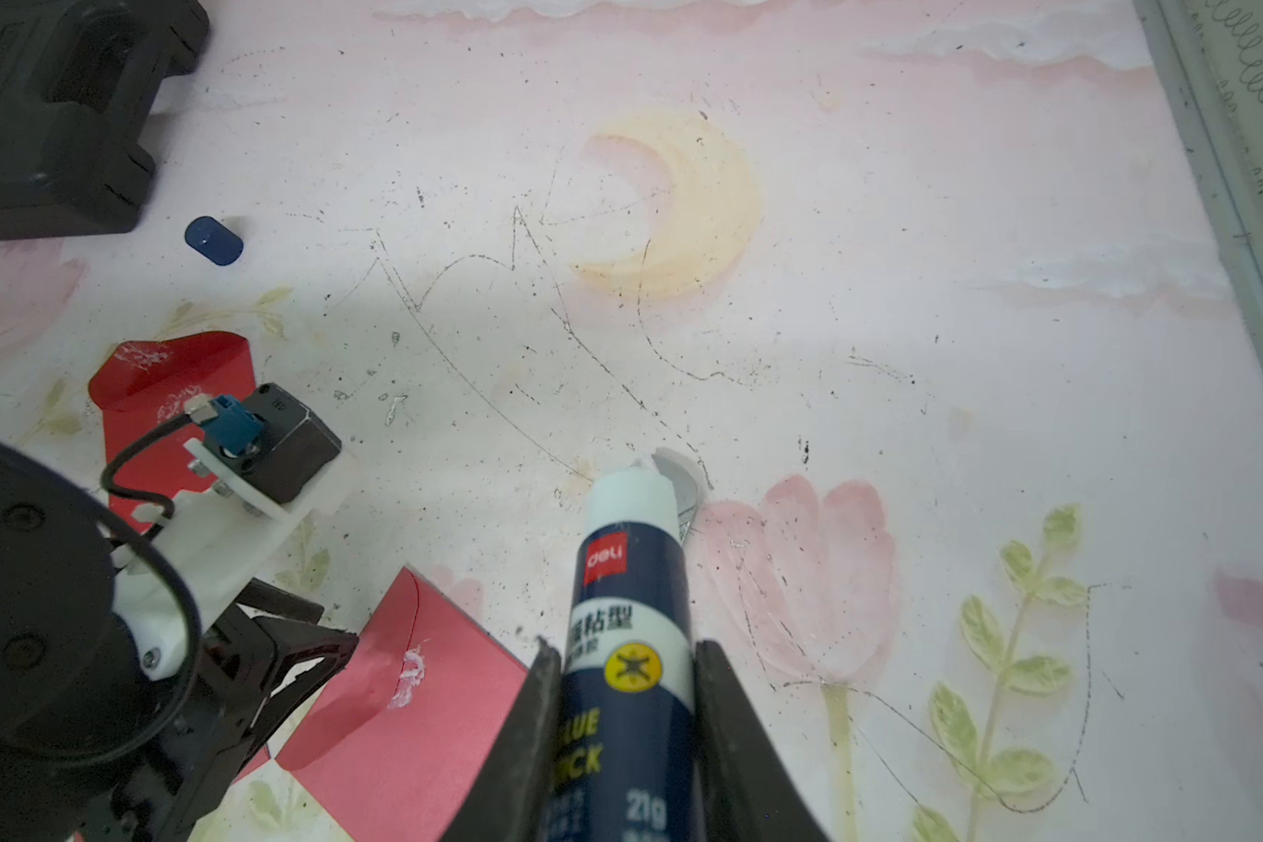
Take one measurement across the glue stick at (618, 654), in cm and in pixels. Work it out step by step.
True size ≈ 2.3 cm
Endpoints: (565, 654), (692, 654)
Size in pixels = 692 - 565 = 127 px
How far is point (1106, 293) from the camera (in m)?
0.296
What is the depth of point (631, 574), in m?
0.097
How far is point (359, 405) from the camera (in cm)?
33.0
